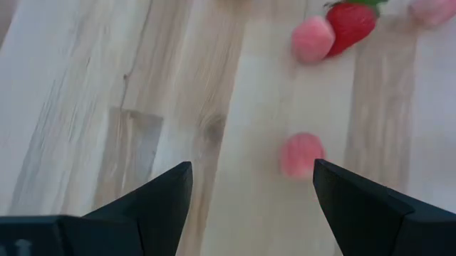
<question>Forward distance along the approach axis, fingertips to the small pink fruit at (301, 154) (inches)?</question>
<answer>1.2</answer>
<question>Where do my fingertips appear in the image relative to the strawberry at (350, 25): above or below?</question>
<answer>below</answer>
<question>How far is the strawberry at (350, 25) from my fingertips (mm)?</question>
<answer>122</answer>
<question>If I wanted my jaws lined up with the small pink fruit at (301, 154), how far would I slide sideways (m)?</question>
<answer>right by 0.034</answer>
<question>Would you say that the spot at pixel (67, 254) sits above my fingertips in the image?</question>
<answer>no</answer>
